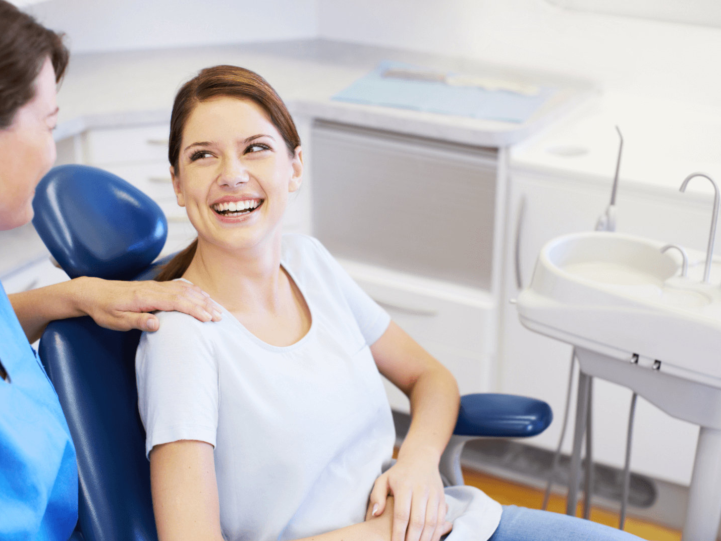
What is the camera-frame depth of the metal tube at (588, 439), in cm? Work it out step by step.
Opposite edges: (591, 376), (588, 520)
Actual span across the line of sight ≈ 27.1 cm
Span in the image = sqrt((591 - 588)^2 + (520 - 376)^2) = 144 px
Focal length ≈ 860 px
Distance = focal length * actual span / span in the image = 860 * 27.1 / 144 = 161.8 cm
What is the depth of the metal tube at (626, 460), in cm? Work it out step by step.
Opposite edges: (633, 391), (621, 529)
Actual span across the line of sight ≈ 25.5 cm
Span in the image = sqrt((633 - 621)^2 + (529 - 391)^2) = 139 px
Distance = focal length * actual span / span in the image = 860 * 25.5 / 139 = 157.8 cm
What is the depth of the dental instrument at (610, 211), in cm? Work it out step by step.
Opposite edges: (619, 128), (598, 231)
Actual span across the line of sight ≈ 19.4 cm
Span in the image = sqrt((619 - 598)^2 + (231 - 128)^2) = 105 px
Distance = focal length * actual span / span in the image = 860 * 19.4 / 105 = 158.9 cm
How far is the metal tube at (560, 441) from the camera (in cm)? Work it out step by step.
Opposite edges: (574, 349), (543, 510)
Actual span across the line of sight ≈ 31.7 cm
Span in the image = sqrt((574 - 543)^2 + (510 - 349)^2) = 164 px
Distance = focal length * actual span / span in the image = 860 * 31.7 / 164 = 166.2 cm
